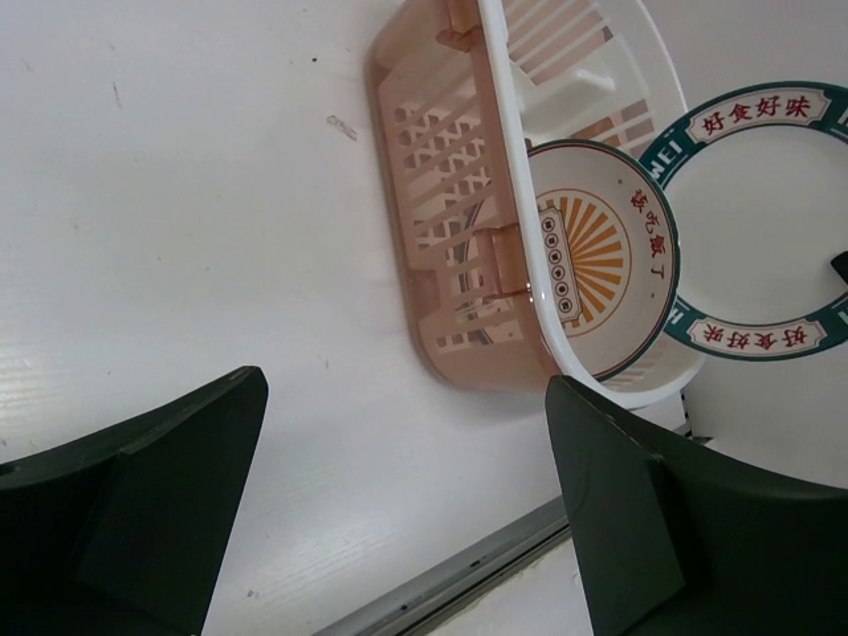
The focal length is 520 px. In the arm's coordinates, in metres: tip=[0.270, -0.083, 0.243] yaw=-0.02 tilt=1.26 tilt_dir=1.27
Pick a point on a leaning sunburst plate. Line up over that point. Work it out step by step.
Leaning sunburst plate: at (603, 259)
Going straight down, the gripper lands at: (170, 423)
Error right in the picture ≈ 0.261 m
Error up in the picture ≈ 0.134 m
Picture right, in the arm's axes = (cos(yaw), sin(yaw)) = (cos(-0.02), sin(-0.02)) = (1.000, -0.020)
Picture up, in the arm's axes = (-sin(yaw), cos(yaw)) = (0.020, 1.000)
Move = error right * picture right + error up * picture up = 0.261 * (1.000, -0.020) + 0.134 * (0.020, 1.000) = (0.264, 0.129) m
Target = tip + move = (0.270, -0.083) + (0.264, 0.129) = (0.534, 0.046) m
Distance to move = sqrt(0.264^2 + 0.129^2) = 0.294 m
Already lined up (within 0.02 m)? 0.294 >= 0.02, so no
